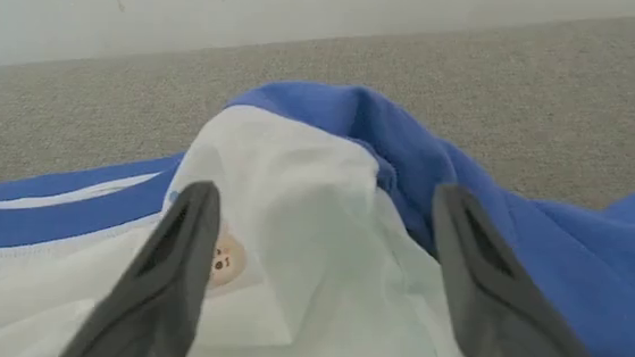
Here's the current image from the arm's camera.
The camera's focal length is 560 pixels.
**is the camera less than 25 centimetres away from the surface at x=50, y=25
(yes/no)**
No.

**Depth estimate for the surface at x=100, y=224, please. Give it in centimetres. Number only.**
25.1

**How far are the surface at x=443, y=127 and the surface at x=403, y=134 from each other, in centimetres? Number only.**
11.6

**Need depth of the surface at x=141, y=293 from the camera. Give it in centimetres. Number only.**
8.4

